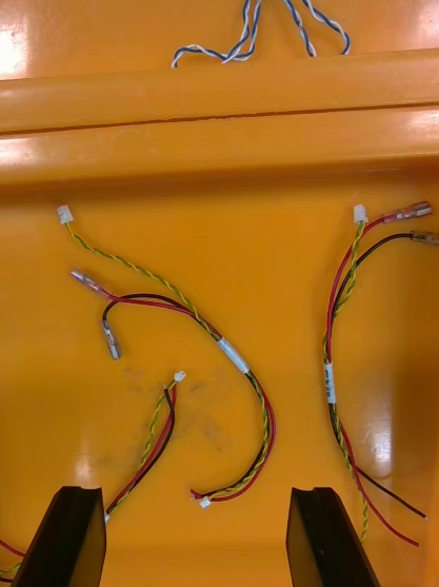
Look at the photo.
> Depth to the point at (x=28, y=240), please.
20.4 cm
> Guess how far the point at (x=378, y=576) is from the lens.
27.3 cm
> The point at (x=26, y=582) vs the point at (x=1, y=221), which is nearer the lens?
The point at (x=26, y=582)
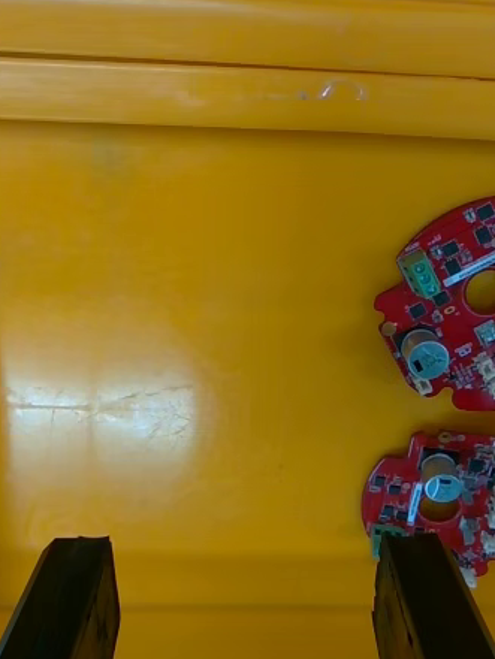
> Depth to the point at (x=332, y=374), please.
26.2 cm
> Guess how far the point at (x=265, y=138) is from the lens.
21.2 cm
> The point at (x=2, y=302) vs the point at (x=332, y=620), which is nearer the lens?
The point at (x=2, y=302)
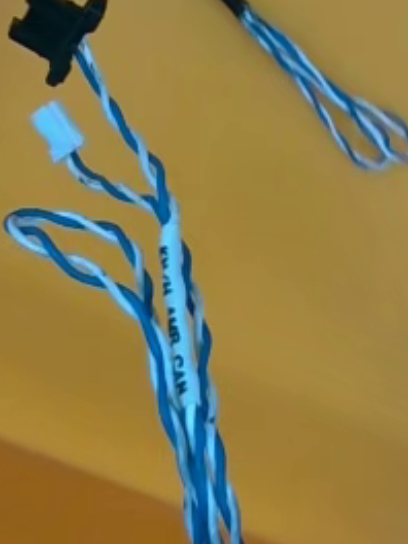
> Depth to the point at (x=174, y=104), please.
22.4 cm
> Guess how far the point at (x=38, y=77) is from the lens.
22.3 cm
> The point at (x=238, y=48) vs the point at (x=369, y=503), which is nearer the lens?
The point at (x=238, y=48)
